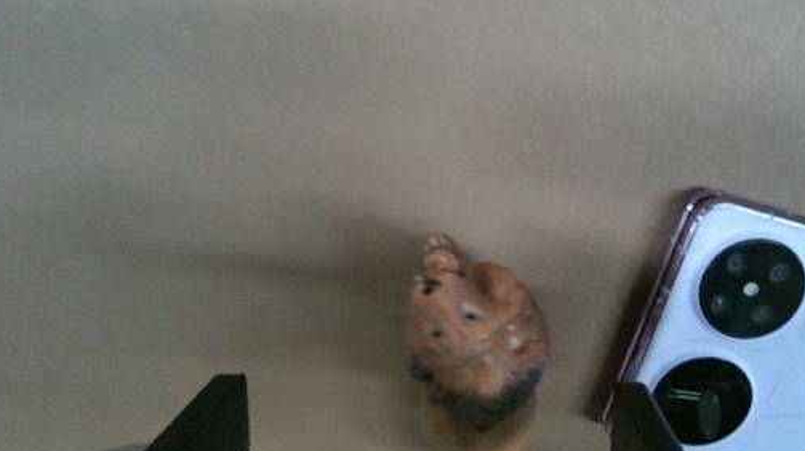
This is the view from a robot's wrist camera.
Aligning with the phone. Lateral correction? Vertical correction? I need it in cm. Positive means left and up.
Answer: -9.8, 2.2
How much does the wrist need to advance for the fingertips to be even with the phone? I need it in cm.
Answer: 1.6
